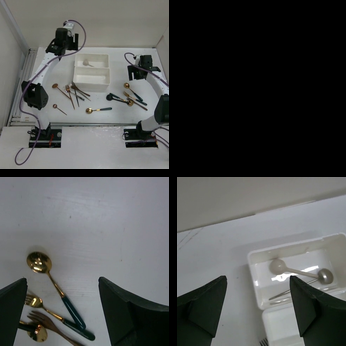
So is the dark handle @ column 73, row 311 left of the fingers, or right of them?
Answer: right
So is the gold fork @ column 33, row 301 left of the fingers, or right of them?
Answer: left
So is the copper fork @ column 42, row 319 left of the fingers, or right of them?
Answer: left
If I'm looking through this camera, how far away is the gold fork @ column 33, row 301 (cm)?
Answer: 26.5
What's the forward offset of the dark handle @ column 73, row 311 from the fingertips along the tool axis (cm)?
Answer: 2.1
How far does the TCP still need to travel forward to reach the level of the copper fork @ column 42, row 319 (cm)?
Answer: 0.9
